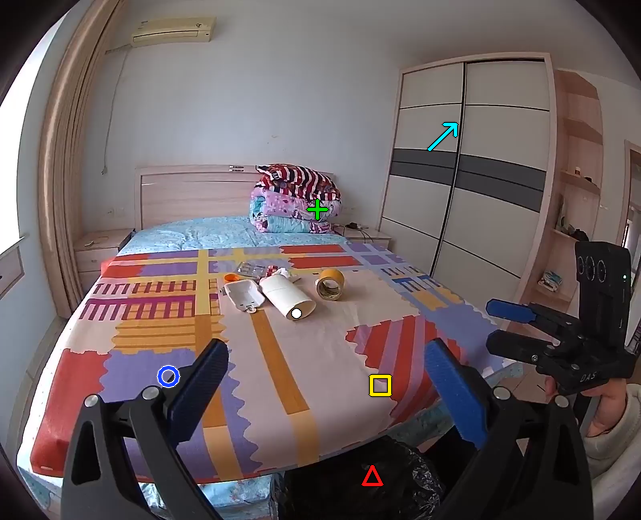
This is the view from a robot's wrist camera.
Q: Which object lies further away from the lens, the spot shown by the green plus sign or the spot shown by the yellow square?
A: the spot shown by the green plus sign
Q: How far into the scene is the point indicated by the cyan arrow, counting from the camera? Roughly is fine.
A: 1.66 meters
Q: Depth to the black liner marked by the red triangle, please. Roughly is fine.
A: 0.32 meters
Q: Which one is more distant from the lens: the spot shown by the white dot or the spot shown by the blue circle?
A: the spot shown by the white dot
